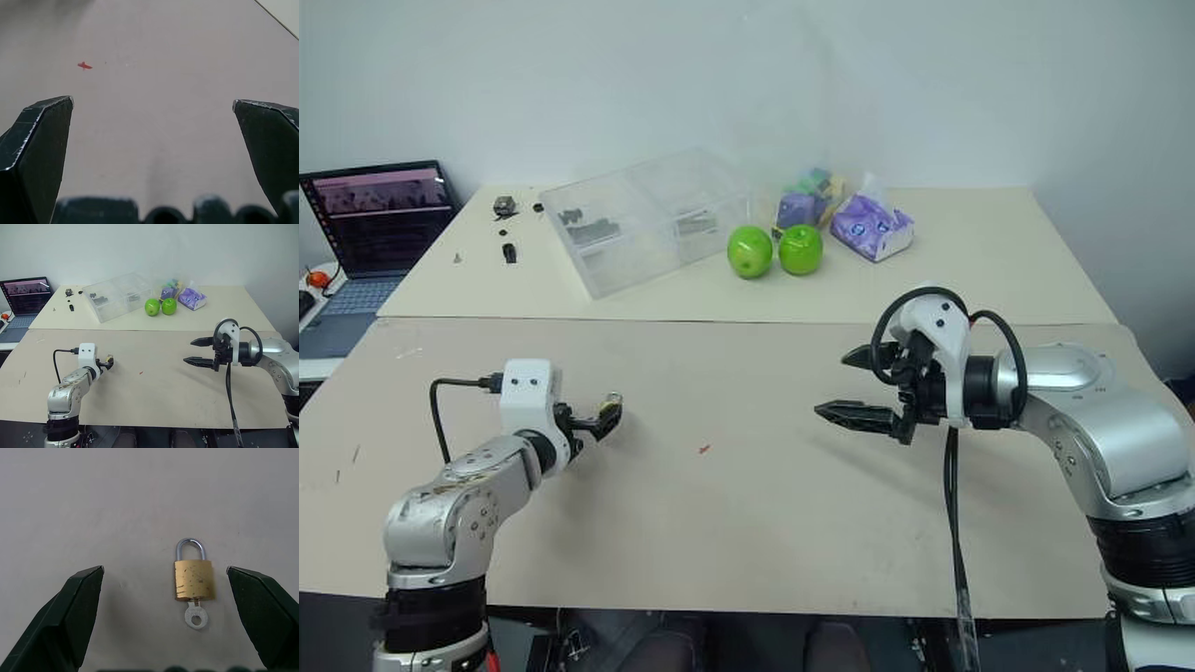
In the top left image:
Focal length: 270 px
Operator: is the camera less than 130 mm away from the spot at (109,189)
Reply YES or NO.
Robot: NO.
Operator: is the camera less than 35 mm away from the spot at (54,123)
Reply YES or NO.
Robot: NO.
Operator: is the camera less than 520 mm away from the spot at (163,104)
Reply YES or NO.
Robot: YES.
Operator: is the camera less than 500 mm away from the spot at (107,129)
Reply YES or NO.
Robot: YES.
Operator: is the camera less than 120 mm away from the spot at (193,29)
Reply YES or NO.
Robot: NO.
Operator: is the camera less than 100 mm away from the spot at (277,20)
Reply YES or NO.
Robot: NO.
